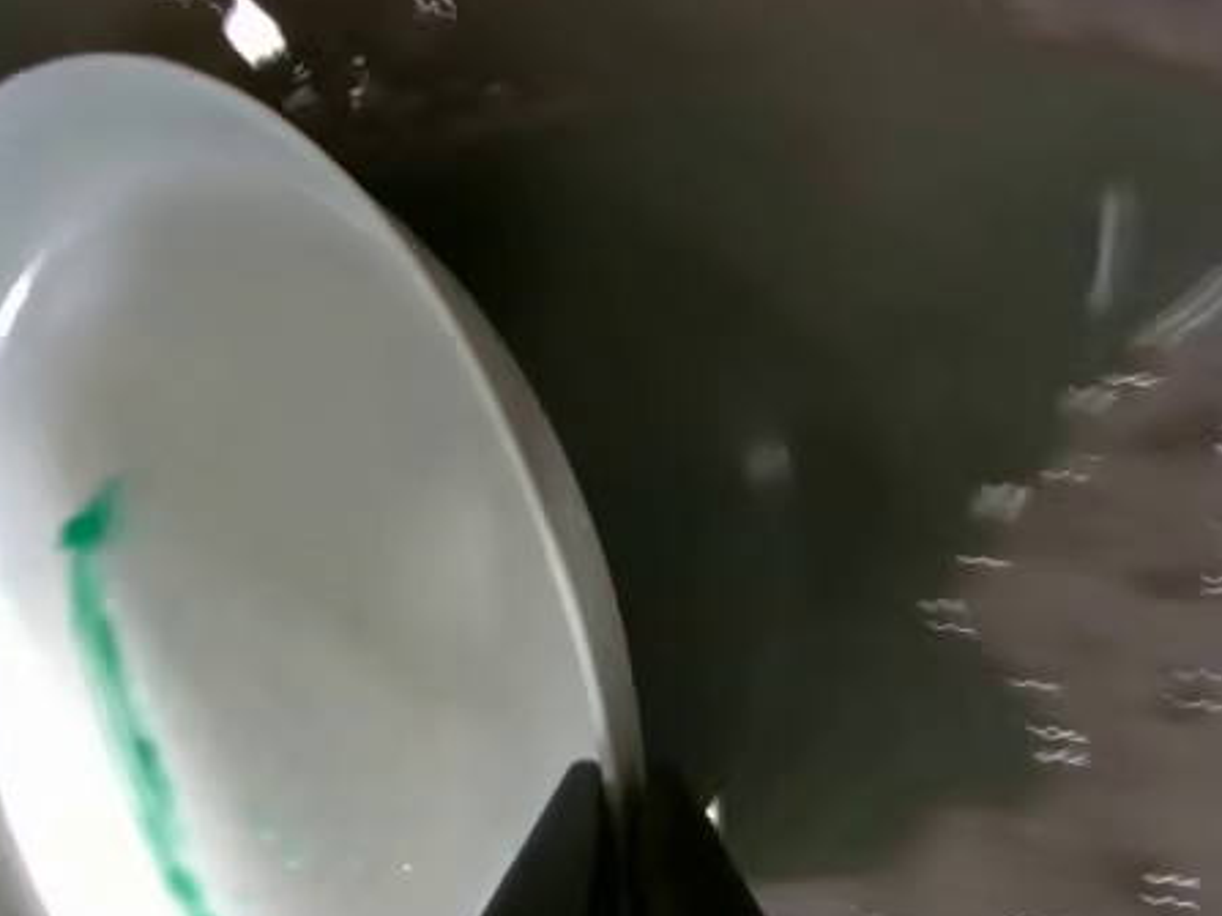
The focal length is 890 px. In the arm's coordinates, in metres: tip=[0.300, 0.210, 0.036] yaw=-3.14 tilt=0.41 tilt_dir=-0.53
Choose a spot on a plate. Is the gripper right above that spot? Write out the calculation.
Plate: pixel (233, 671)
Spot straight below the gripper: (725, 644)
Offset right in the picture ≈ -0.076 m
Offset up in the picture ≈ -0.009 m
Picture right, in the arm's axes = (cos(yaw), sin(yaw)) = (cos(-3.14), sin(-3.14)) = (-1.000, -0.002)
Picture up, in the arm's axes = (-sin(yaw), cos(yaw)) = (0.002, -1.000)
Move = offset right * picture right + offset up * picture up = -0.076 * (-1.000, -0.002) + (-0.009) * (0.002, -1.000) = (0.076, 0.009) m
Target = tip + move = (0.300, 0.210) + (0.076, 0.009) = (0.376, 0.219) m
Distance to move = sqrt(0.076^2 + 0.009^2) = 0.077 m
Lined up (within 0.02 m)? 0.077 >= 0.02, so no
